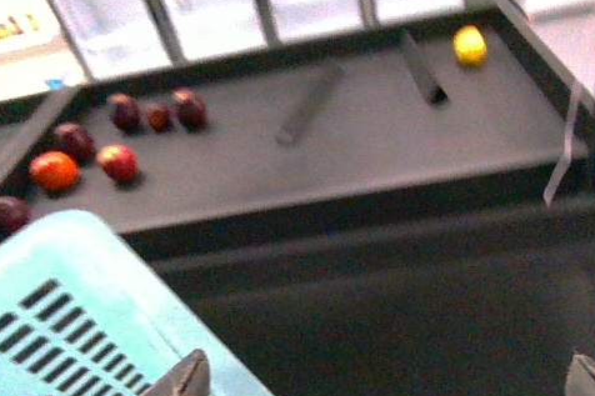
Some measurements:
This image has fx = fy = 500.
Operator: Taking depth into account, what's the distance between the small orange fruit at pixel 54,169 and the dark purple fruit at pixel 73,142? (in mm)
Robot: Approx. 108 mm.
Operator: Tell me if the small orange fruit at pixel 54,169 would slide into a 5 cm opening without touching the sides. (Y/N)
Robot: N.
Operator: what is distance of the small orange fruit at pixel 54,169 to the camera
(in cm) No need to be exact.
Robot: Approx. 106 cm.
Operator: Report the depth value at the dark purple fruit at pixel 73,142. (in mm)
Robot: Approx. 1140 mm.
